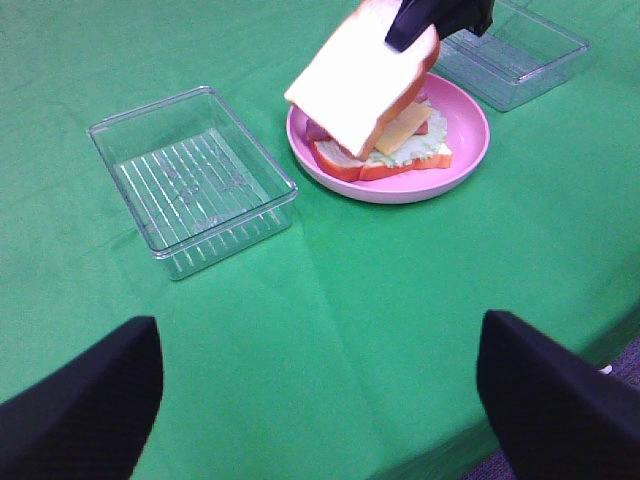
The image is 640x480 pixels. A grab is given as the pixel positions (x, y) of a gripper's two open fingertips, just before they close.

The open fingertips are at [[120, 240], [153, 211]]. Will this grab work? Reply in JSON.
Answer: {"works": true}

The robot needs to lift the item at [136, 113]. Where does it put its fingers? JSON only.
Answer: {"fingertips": [[224, 164], [249, 117]]}

